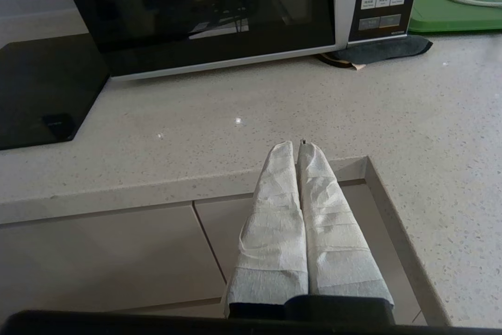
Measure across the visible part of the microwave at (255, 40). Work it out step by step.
True size ≈ 43.5 cm
Opposite edges: (94, 40), (376, 40)
Size in the image = 376 - 94 = 282 px
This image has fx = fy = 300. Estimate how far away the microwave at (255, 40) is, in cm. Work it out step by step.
Distance from the camera = focal length × true size / size in the image = 300 × 43.5 / 282 = 46.3 cm
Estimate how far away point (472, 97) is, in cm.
40.6
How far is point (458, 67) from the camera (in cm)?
46.4
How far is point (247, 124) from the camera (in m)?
0.408
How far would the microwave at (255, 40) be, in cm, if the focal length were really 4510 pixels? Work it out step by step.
Distance from the camera = focal length × true size / size in the image = 4510 × 43.5 / 282 = 695.7 cm
